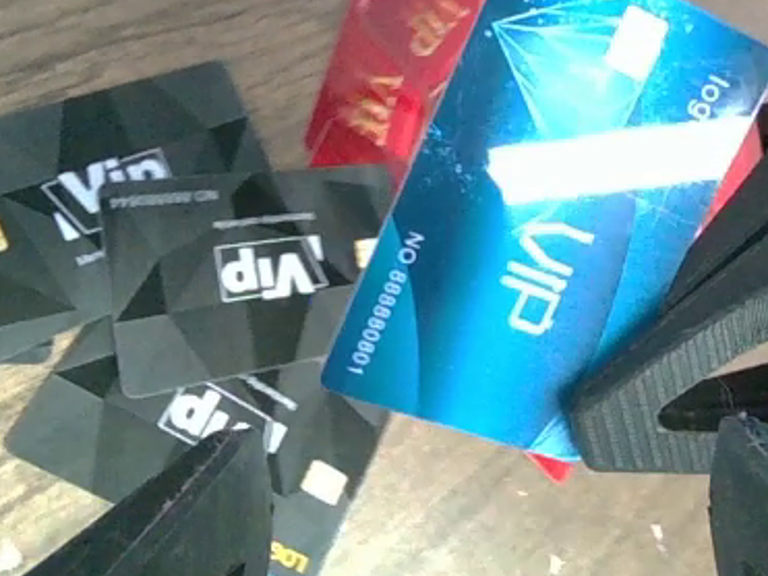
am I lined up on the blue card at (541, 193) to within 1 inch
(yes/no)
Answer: Yes.
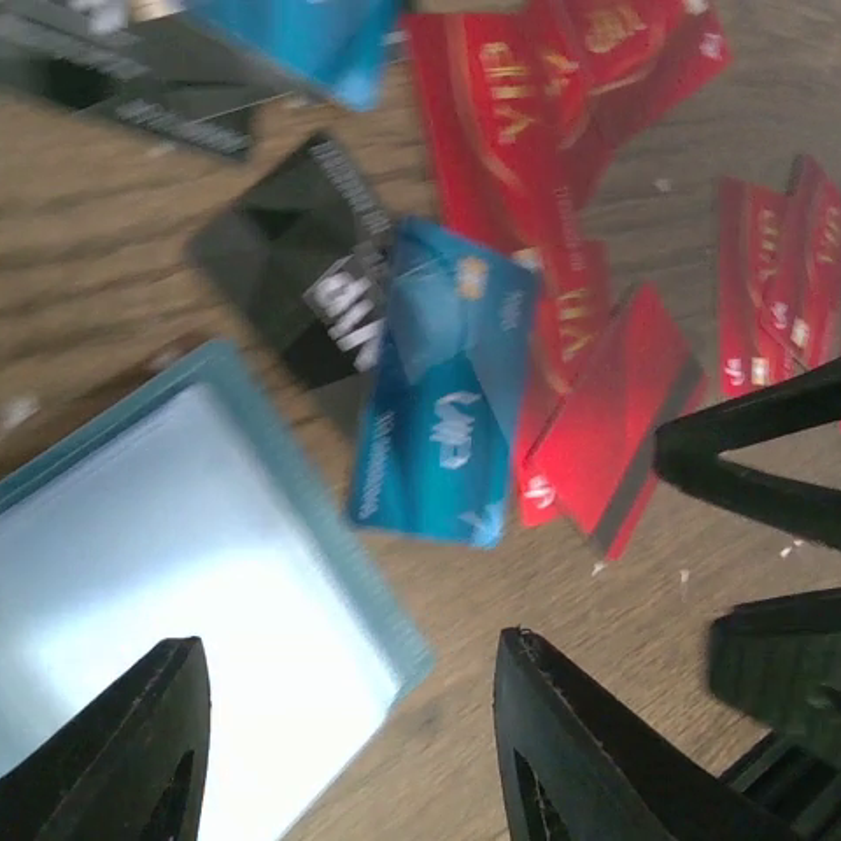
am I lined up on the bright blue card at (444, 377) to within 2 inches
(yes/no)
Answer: Yes.
